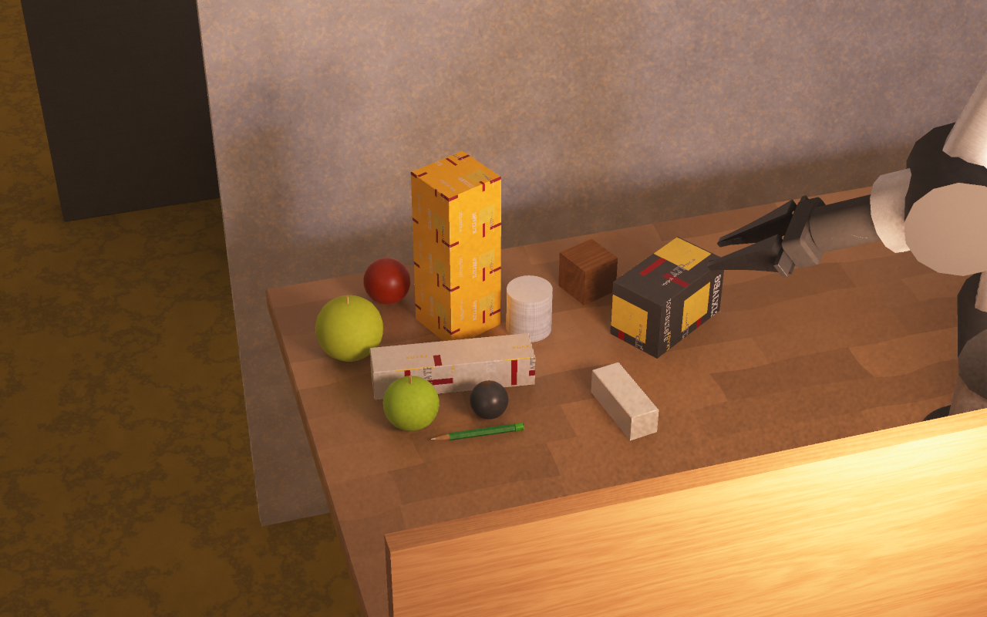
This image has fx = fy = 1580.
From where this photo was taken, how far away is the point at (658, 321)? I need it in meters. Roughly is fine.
Around 1.8 m

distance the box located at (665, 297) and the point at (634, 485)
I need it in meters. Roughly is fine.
Around 0.6 m

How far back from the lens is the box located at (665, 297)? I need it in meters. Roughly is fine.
Around 1.8 m

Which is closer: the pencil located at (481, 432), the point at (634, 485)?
The point at (634, 485)

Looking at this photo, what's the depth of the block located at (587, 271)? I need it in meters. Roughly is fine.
Around 1.9 m

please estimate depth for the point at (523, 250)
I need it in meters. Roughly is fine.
Around 2.0 m

